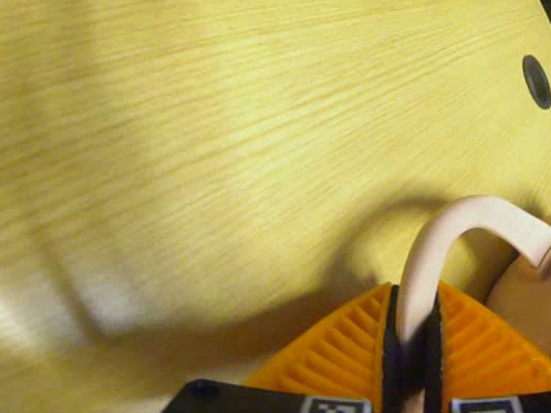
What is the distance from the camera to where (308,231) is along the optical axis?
5.44 inches

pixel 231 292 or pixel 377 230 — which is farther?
pixel 377 230

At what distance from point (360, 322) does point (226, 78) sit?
0.094m

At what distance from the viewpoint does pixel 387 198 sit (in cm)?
15.9

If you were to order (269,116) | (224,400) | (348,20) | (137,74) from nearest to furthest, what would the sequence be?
(224,400), (137,74), (269,116), (348,20)

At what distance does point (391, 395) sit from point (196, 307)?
2.28 inches

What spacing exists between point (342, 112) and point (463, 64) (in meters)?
0.112

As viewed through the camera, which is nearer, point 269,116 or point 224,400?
point 224,400

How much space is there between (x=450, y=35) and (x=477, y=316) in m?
0.182

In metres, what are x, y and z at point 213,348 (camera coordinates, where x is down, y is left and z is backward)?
(0.048, 0.021, -0.116)

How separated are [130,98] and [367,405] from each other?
0.338 feet

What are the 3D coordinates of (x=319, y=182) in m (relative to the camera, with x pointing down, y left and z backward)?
(-0.009, -0.015, -0.142)

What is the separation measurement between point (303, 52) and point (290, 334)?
11.2cm

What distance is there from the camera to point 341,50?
0.503ft

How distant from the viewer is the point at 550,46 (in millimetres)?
317

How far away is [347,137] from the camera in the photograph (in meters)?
0.151

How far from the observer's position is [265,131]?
13.3cm

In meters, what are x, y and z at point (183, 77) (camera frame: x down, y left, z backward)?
(-0.042, 0.030, -0.119)

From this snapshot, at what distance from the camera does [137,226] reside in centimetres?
11.0

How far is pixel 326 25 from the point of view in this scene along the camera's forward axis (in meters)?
0.150

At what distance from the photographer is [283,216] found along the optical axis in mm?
134

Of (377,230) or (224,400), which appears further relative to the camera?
(377,230)

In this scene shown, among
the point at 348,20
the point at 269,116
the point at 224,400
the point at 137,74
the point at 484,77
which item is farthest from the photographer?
the point at 484,77
